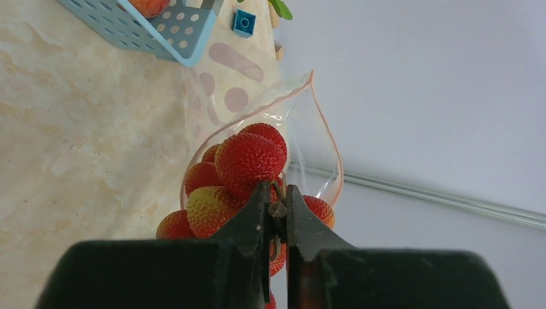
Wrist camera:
Point (255, 171) is at a depth of 15.0 centimeters.
The camera sees point (494, 126) at a depth of 59.6 centimeters.
Of point (81, 135) and point (245, 94), the more distant from the viewpoint is point (245, 94).
From where the picture was taken, point (434, 202) is about 82.9 centimeters away.
A straight line from point (81, 135) to point (352, 118) would be 61.0 centimeters long.
Between point (352, 118) and point (420, 256), the object deeper in the scene is point (352, 118).
